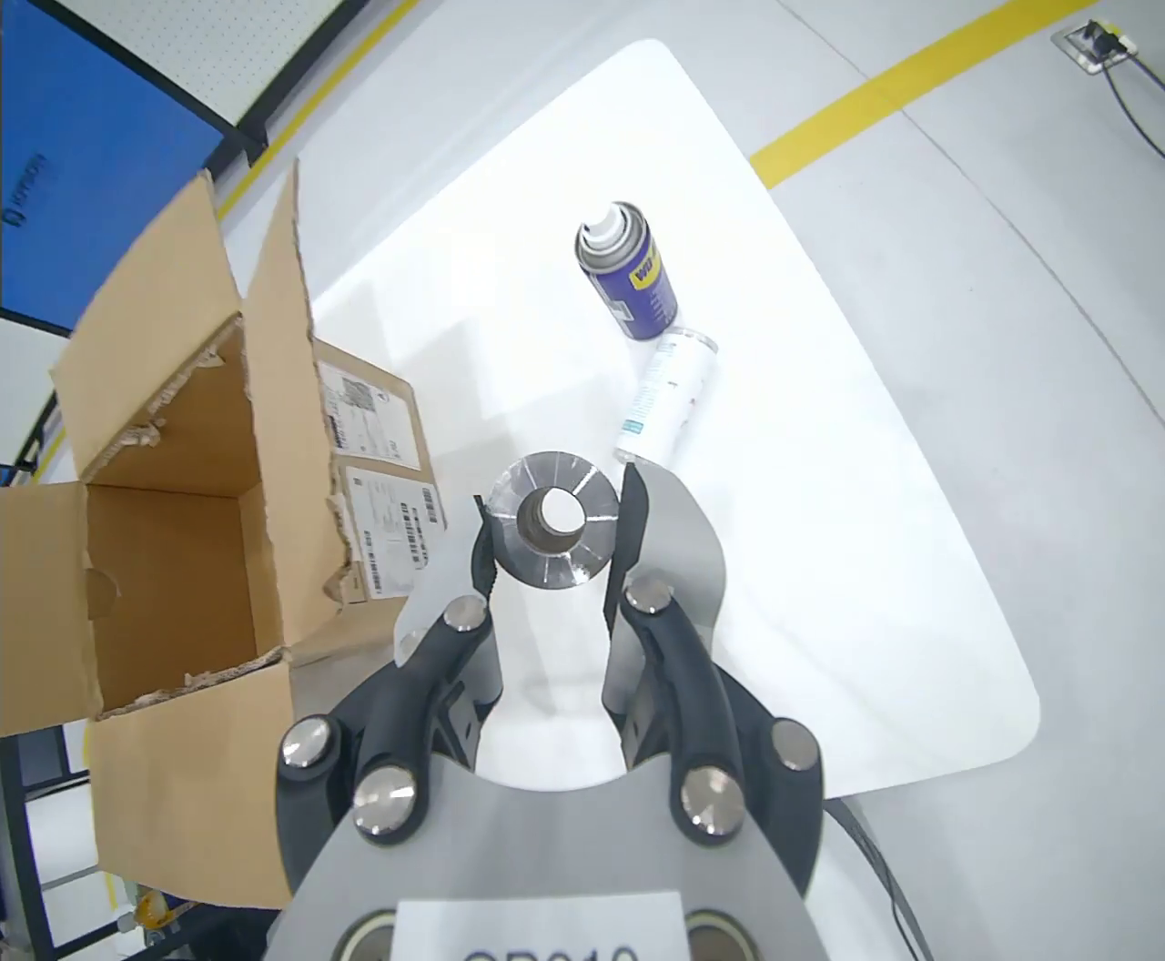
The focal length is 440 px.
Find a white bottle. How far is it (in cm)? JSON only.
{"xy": [663, 398], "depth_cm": 28.3}
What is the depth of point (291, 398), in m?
0.232
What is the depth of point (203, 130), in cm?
175.0
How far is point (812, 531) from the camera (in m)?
0.273
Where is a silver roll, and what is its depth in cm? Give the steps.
Pixel: (566, 557)
Endpoints: (541, 452), (570, 587)
Size in pixels = sqrt((570 - 541)**2 + (587 - 452)**2) = 138 px
Actual size ~ 3.7 cm
Depth = focal length * actual size / size in pixels = 440 * 3.7 / 138 = 11.8 cm
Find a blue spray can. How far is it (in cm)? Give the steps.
Pixel: (629, 273)
Endpoints: (598, 294), (660, 254)
Size in pixels = sqrt((660 - 598)**2 + (294 - 254)**2) = 74 px
Actual size ~ 4.4 cm
Depth = focal length * actual size / size in pixels = 440 * 4.4 / 74 = 26.2 cm
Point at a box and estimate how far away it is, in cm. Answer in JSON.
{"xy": [182, 563], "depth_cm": 46.6}
